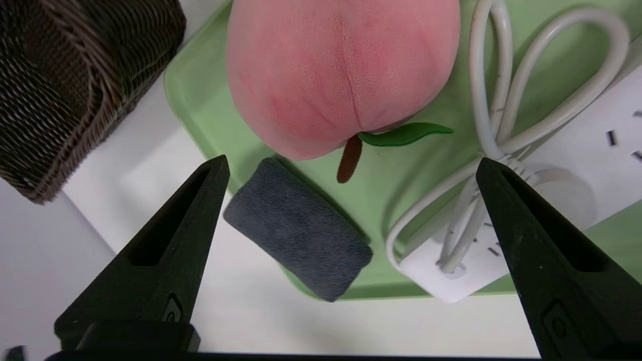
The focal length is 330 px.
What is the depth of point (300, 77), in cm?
13.9
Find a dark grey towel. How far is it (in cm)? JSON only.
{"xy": [277, 212], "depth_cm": 25.3}
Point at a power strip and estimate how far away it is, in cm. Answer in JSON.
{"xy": [587, 157], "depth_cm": 14.7}
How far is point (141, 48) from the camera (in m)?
0.21
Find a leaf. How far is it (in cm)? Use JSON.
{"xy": [399, 137], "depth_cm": 16.7}
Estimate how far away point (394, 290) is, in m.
0.29
